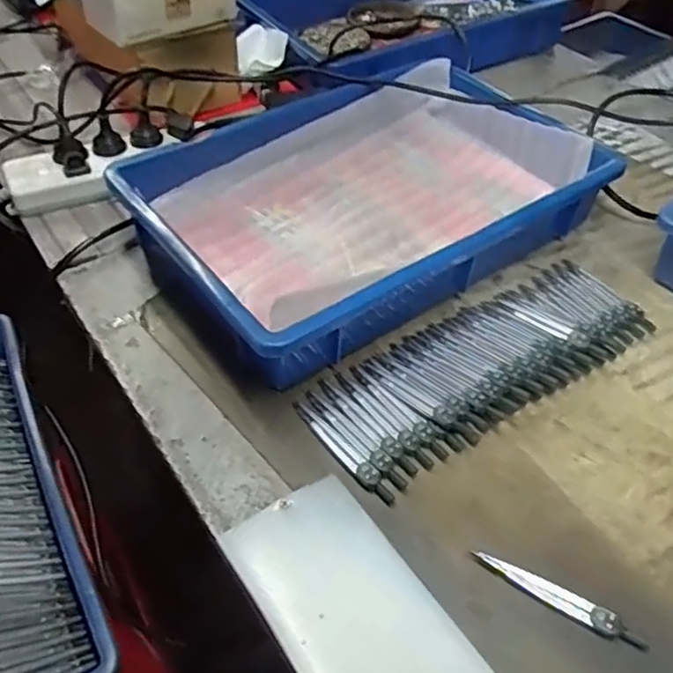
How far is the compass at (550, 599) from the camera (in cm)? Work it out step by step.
Opposite edges: (472, 555), (646, 643)
True size ≈ 12.6 cm
Apparent size = √((646 - 472)² + (643 - 555)²) = 195 px
Focal length ≈ 650 px
Distance from the camera = focal length × true size / apparent size = 650 × 12.6 / 195 = 42.0 cm
